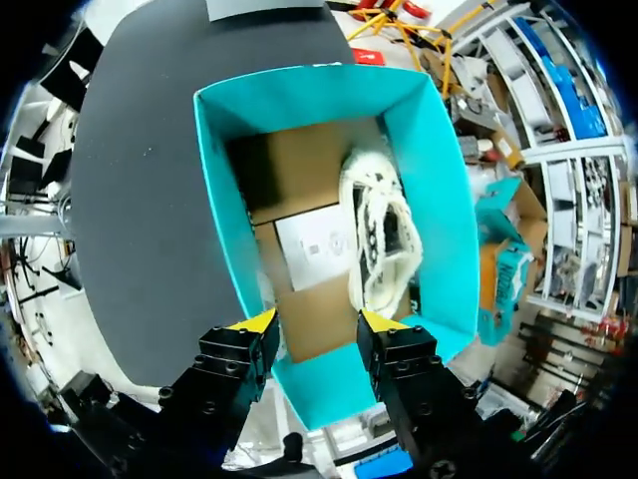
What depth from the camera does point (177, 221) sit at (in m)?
0.273

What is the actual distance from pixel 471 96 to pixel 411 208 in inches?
76.81

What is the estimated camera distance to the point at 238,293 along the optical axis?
0.515 ft

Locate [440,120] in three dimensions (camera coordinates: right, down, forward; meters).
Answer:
(0.158, -0.156, 0.216)

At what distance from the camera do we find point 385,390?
6.4 cm

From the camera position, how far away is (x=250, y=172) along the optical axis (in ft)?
0.976

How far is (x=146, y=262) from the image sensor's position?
0.853 feet

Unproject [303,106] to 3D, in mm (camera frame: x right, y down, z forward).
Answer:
(-24, -173, 240)

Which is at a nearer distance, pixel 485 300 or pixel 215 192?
pixel 215 192

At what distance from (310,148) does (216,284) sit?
0.858 ft

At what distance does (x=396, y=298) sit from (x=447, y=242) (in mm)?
121

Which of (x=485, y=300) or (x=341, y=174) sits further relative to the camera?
(x=485, y=300)

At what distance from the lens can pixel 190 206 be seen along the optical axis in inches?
10.95

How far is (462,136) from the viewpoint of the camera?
3.739 ft

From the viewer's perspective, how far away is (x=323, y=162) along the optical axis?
12.74 inches

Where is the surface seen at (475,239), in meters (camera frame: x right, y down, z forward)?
(0.199, 0.002, 0.221)

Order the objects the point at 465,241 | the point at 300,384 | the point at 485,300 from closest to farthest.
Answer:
the point at 465,241
the point at 300,384
the point at 485,300

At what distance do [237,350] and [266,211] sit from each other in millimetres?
257

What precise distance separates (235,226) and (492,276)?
1254 mm

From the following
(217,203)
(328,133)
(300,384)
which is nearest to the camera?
(217,203)

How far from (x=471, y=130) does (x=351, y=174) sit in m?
1.419

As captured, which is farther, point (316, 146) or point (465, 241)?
point (316, 146)

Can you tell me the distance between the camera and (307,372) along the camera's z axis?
0.301m
